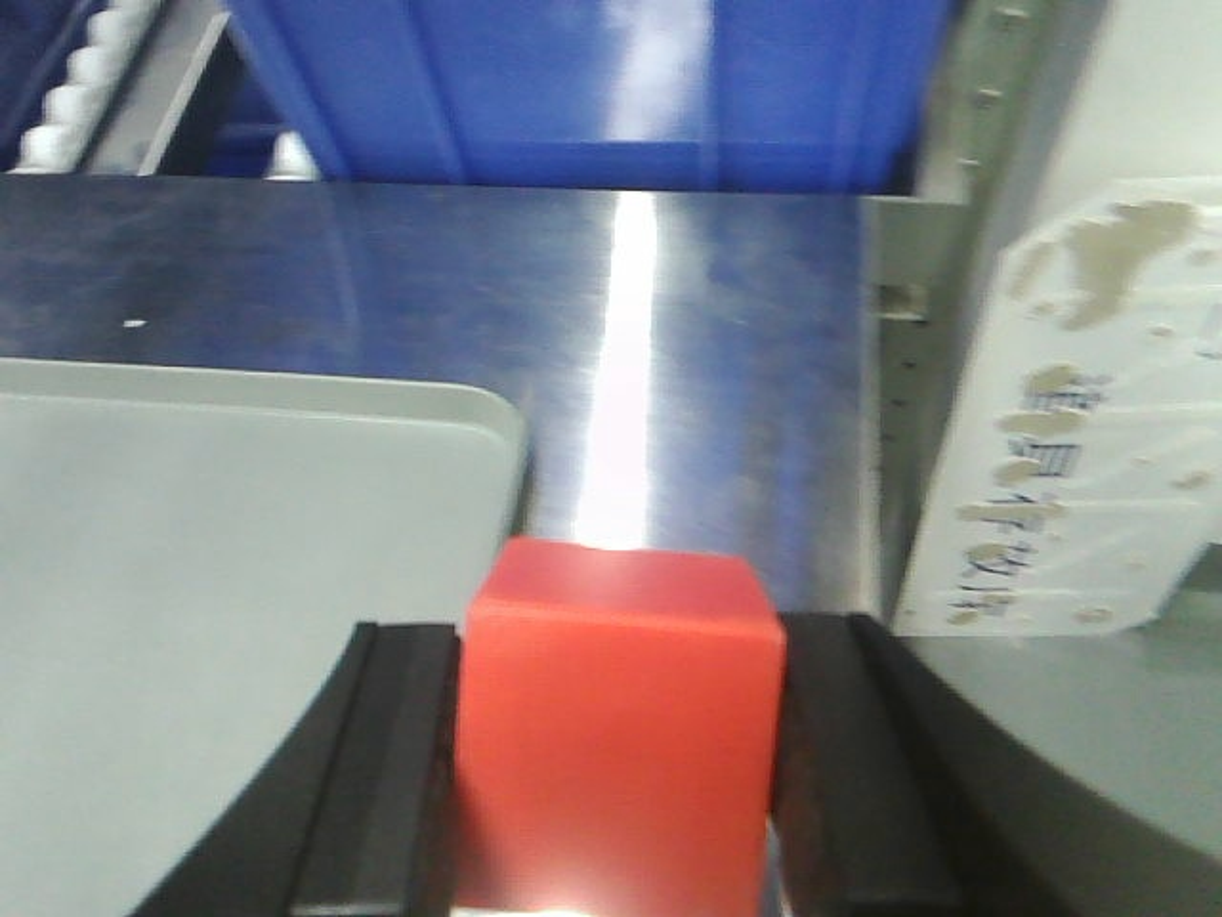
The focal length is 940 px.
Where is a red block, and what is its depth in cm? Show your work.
Pixel: (621, 682)
Edge pixels: (459, 719), (772, 747)
Apparent size = √((772 − 459)² + (747 − 719)²) = 314 px
True size ≈ 3.2 cm
Depth = focal length × true size / apparent size = 940 × 3.2 / 314 = 9.6 cm
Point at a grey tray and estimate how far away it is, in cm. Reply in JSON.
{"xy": [205, 524], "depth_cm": 37.7}
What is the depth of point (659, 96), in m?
0.436
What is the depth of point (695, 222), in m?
0.461
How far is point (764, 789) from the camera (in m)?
0.096
